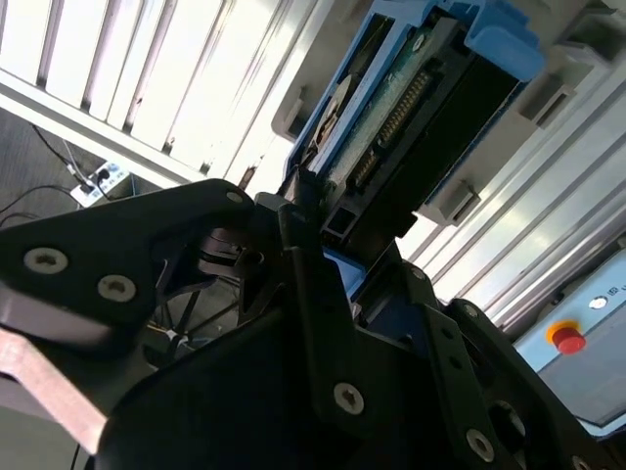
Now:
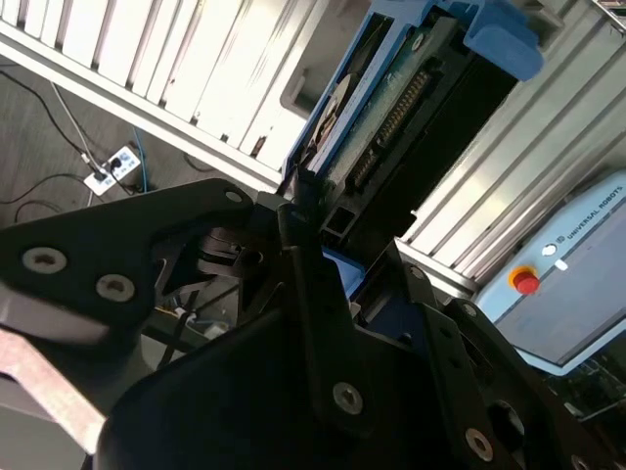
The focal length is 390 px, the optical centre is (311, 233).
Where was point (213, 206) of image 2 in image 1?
on the gripper
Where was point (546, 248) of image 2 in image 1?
[594, 300]
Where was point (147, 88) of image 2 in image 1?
[108, 109]
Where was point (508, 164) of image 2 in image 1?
[550, 200]
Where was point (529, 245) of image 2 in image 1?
[573, 296]
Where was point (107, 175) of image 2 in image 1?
[94, 187]
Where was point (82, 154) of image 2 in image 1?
[68, 165]
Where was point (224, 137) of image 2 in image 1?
[204, 167]
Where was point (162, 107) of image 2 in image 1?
[127, 132]
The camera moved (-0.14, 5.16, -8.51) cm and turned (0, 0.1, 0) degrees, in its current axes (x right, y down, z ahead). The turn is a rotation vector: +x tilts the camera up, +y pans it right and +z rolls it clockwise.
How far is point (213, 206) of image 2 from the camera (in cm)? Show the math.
In image 1: it moves with the camera, so can't triangulate
Depth ≈ 10.2 cm
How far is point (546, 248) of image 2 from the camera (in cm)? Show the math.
In image 1: (594, 300)
Lens distortion: small
Corrected for the turn = (594, 300) rotated by (0, -0.1, 0) degrees = (593, 300)
Shift in y = 300 - 248 = 52 px
Pixels from centre = 300 - 233 = 67 px
Depth = (focal length × move down - pixels from centre × move ahead) / shift = (390 × 5.16 - 67 × (-8.51)) / 52 = (2012.4 - (-570.17)) / 52 = 2582.57 / 52 = 49.7 cm
